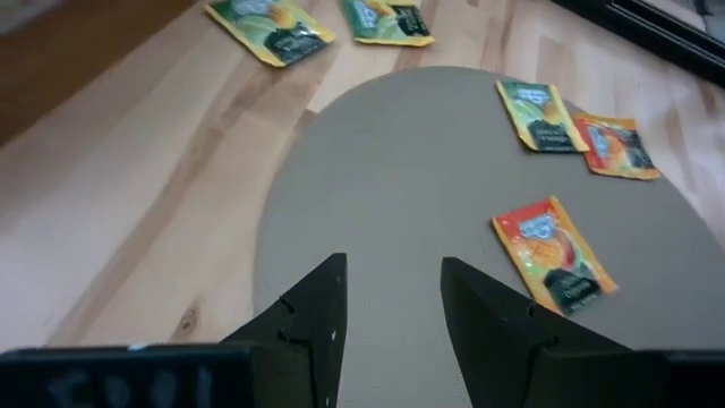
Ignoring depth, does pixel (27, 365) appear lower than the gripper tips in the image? Yes.
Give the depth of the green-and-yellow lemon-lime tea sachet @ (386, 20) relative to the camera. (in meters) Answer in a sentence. The green-and-yellow lemon-lime tea sachet @ (386, 20) has a depth from the camera of 0.321 meters.
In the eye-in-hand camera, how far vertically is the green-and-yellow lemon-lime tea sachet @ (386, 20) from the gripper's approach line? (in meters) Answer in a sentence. To line the gripper up with the green-and-yellow lemon-lime tea sachet @ (386, 20) in its own frame, it must move 0.100 meters up.
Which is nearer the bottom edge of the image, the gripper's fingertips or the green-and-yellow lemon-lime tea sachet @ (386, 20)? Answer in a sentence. The gripper's fingertips are closer to the bottom edge than the green-and-yellow lemon-lime tea sachet @ (386, 20).
